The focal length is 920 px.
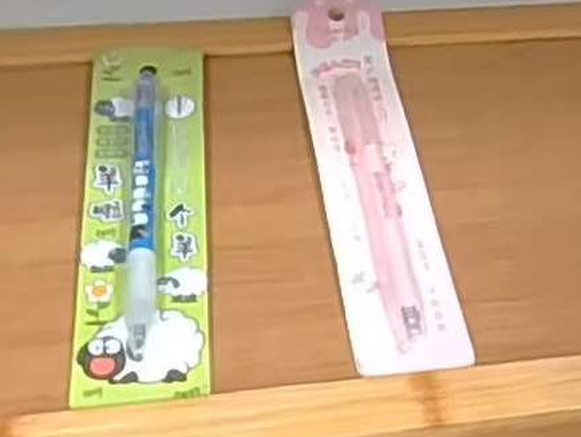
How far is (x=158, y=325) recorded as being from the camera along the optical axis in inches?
13.49

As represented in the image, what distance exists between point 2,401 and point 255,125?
16.2 cm

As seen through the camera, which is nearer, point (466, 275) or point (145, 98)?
point (466, 275)

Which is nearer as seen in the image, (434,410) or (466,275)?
(434,410)

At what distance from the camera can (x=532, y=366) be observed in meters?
0.333

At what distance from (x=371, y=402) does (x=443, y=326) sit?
4.6 centimetres

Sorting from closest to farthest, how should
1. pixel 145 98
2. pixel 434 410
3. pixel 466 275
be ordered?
pixel 434 410 < pixel 466 275 < pixel 145 98

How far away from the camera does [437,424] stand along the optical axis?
31.7 cm

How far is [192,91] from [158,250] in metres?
0.092

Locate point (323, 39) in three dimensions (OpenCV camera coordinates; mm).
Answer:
(16, -85, 447)

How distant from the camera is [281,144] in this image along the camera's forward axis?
0.407 meters

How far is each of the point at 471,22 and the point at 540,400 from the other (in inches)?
8.88

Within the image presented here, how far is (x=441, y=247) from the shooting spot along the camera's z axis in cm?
37.1

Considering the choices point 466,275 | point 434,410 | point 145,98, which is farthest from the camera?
point 145,98

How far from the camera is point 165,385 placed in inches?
12.93

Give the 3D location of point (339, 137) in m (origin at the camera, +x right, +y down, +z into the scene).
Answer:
(0.022, -0.036, 0.410)

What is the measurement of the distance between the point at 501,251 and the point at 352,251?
0.060 metres

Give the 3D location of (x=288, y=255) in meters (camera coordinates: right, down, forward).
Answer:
(-0.001, 0.015, 0.369)

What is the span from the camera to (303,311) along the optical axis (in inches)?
13.82

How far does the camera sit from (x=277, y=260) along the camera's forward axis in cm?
36.7

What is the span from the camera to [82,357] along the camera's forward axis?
335 millimetres

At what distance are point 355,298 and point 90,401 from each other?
106mm
